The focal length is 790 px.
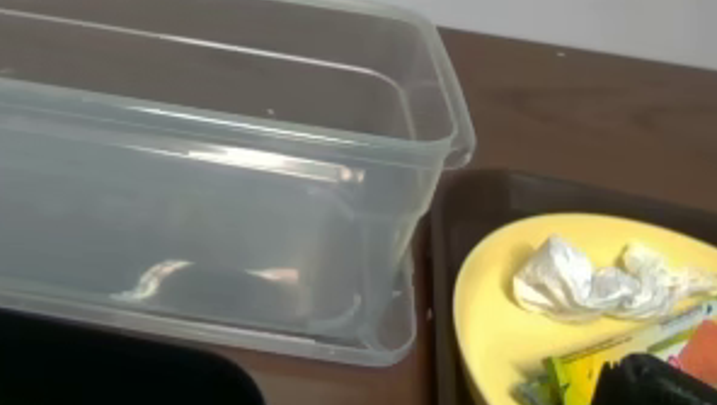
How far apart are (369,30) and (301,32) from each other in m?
0.032

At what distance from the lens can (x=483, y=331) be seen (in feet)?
1.134

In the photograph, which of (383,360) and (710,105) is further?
(710,105)

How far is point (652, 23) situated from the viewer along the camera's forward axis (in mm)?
625

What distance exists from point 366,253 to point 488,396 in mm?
73

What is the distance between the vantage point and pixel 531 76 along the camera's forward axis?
57.7 centimetres

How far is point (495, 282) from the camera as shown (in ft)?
1.208

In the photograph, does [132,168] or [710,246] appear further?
[710,246]

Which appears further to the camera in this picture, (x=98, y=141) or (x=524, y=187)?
(x=524, y=187)

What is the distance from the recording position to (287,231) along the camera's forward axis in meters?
0.293

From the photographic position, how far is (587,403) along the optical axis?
0.320 m

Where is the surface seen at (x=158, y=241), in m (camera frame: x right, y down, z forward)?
(-0.076, 0.015, 0.296)

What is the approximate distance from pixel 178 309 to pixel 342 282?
0.067 metres

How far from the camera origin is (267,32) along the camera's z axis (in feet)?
1.206

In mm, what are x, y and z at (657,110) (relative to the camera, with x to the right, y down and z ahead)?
(204, -65, 575)

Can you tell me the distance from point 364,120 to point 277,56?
0.053 meters

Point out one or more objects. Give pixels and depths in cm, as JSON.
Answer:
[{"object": "white crumpled scrap", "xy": [614, 275], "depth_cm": 37.0}]

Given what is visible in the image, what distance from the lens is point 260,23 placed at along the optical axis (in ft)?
1.196
